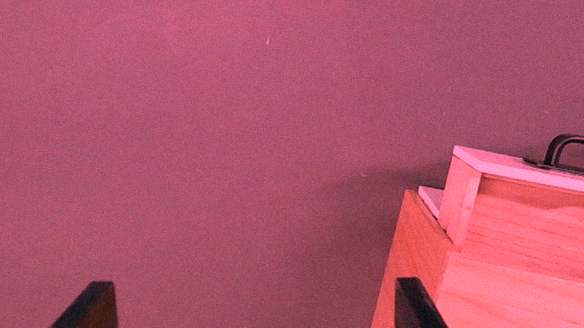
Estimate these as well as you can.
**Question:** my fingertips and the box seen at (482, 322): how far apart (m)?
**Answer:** 0.312 meters

